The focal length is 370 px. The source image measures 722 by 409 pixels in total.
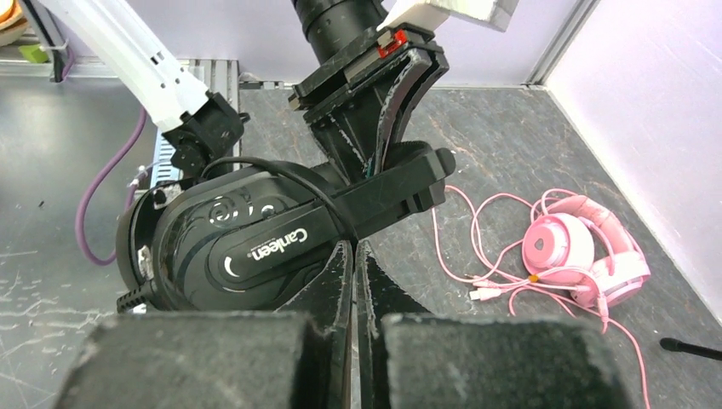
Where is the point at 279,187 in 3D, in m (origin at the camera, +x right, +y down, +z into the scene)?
(-0.035, -0.008, 0.162)

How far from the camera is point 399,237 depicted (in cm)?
56.3

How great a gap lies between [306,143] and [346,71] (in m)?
0.414

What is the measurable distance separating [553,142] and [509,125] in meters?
0.097

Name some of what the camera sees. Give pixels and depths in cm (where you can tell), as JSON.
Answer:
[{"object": "pink headphones", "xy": [579, 251], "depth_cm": 48.7}, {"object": "thin black cable", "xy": [300, 179]}, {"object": "earcup", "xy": [247, 239], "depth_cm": 15.4}]

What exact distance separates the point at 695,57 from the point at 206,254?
0.811 m

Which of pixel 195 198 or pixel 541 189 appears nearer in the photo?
pixel 195 198

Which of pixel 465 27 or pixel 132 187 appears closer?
pixel 132 187

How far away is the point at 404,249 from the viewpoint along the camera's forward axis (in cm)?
55.3

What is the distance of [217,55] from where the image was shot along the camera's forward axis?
730 millimetres

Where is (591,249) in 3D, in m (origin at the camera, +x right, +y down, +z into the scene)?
(0.311, 0.058, 0.489)

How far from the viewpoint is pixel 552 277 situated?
504 mm

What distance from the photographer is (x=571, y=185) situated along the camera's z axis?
697mm

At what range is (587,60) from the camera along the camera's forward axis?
792mm

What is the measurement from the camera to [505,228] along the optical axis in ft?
1.996

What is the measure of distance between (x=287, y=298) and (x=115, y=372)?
133 millimetres

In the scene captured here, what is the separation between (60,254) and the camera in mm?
460

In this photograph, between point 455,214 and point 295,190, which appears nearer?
point 295,190
